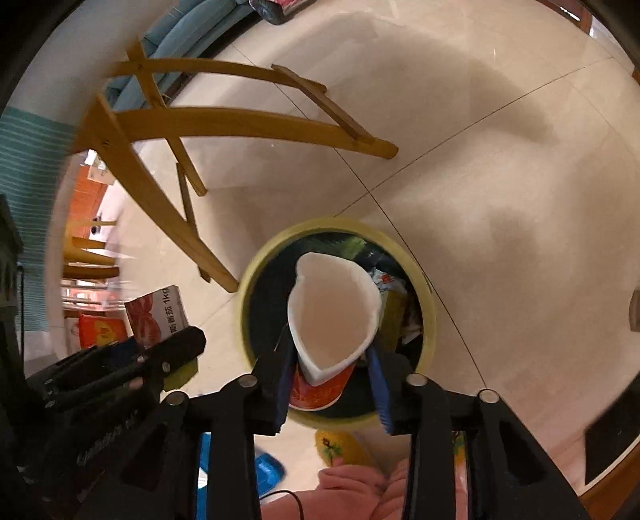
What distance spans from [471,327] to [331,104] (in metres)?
0.494

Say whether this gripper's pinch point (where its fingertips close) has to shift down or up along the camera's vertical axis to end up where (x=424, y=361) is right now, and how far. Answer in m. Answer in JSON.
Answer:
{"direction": "down", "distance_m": 0.047}

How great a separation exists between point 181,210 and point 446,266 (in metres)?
0.922

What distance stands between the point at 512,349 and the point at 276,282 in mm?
443

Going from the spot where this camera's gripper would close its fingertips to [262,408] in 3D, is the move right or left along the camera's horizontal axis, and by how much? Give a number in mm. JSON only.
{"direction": "left", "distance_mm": 24}

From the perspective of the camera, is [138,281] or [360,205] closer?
[360,205]

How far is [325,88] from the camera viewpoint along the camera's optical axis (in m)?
0.572

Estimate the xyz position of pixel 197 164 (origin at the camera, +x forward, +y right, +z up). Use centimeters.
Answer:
(79.7, -53.1, 43.7)

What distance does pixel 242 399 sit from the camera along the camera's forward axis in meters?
0.068

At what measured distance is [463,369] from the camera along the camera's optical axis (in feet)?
1.310

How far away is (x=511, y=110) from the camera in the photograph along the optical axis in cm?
36.5

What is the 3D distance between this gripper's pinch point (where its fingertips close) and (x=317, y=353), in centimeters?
3.8

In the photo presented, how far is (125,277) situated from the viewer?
103.8 cm

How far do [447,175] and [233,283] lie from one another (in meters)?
0.552

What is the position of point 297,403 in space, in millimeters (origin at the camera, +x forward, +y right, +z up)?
(106, -16, -61)

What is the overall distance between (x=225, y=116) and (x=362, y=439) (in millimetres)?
631

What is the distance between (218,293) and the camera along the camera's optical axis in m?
0.663

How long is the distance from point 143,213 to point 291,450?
4.202ft

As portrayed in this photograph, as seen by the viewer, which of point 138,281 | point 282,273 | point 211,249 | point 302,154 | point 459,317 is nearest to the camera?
point 282,273

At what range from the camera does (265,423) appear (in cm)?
6.5

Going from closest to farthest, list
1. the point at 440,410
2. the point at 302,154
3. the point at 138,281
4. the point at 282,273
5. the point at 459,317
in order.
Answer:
the point at 440,410 → the point at 282,273 → the point at 459,317 → the point at 302,154 → the point at 138,281

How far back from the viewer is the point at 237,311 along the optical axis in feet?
0.960

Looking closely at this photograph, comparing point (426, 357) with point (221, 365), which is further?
point (221, 365)

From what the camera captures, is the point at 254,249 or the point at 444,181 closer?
the point at 444,181

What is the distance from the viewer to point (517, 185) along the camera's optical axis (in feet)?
1.212

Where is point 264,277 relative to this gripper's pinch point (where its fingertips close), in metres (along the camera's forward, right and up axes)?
(0.185, -0.089, 0.033)

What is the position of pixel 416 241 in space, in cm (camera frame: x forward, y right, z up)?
(45.4, 16.6, 6.5)
